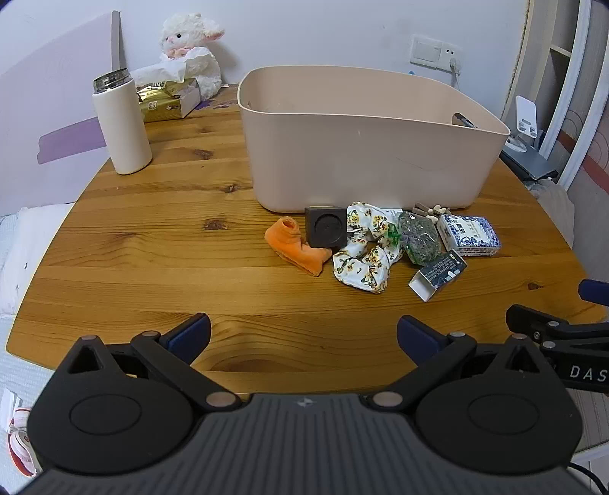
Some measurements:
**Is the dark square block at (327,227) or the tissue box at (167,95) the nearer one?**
the dark square block

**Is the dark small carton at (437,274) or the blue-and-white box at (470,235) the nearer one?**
the dark small carton

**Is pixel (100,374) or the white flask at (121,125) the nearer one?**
pixel (100,374)

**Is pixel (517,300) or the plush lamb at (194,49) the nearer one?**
pixel (517,300)

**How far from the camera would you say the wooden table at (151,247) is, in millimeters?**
261 millimeters

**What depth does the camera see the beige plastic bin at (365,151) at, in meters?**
0.230 meters

